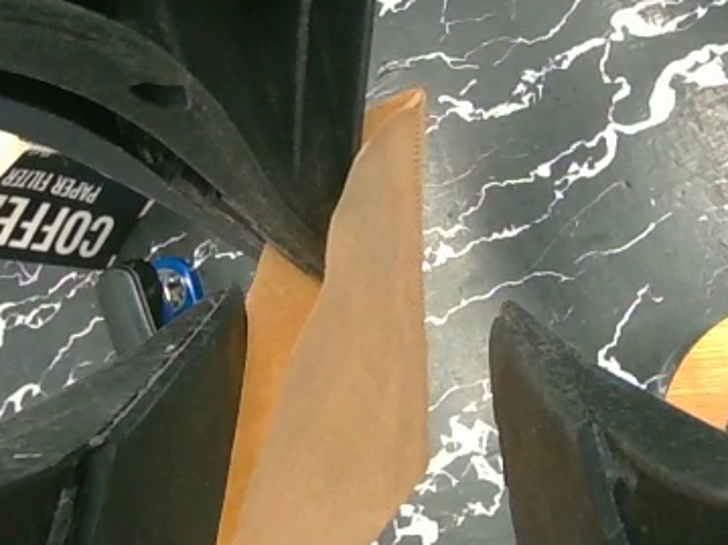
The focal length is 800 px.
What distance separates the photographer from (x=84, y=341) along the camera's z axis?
49.2 cm

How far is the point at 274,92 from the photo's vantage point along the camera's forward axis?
0.151 m

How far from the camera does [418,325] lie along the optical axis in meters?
0.211

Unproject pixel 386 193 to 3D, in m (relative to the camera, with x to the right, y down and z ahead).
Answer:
(0.005, -0.019, 0.187)

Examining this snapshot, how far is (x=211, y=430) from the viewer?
0.123m

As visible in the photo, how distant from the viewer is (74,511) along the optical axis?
69 mm

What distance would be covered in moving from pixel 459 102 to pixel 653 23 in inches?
4.35

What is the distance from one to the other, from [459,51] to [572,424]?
379mm

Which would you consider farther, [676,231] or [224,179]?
[676,231]

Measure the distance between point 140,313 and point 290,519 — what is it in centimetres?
28.0

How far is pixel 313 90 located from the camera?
0.528 ft

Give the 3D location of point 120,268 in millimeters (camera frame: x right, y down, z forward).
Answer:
(-129, -2, 423)

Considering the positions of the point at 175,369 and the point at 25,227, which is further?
the point at 25,227

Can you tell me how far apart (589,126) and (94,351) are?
31.8 cm

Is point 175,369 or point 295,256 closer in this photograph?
point 175,369

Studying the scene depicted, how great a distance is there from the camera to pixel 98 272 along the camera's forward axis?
494mm

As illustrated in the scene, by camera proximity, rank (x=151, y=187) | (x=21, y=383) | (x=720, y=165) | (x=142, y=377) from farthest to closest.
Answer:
(x=21, y=383) → (x=720, y=165) → (x=151, y=187) → (x=142, y=377)

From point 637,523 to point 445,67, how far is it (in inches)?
15.68

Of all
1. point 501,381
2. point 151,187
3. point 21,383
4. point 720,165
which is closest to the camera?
point 501,381

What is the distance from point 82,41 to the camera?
0.100 metres

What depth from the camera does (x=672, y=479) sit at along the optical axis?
0.225 ft

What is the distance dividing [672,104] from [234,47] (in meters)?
0.324

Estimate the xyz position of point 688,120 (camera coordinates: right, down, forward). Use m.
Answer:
(0.167, -0.078, 0.401)
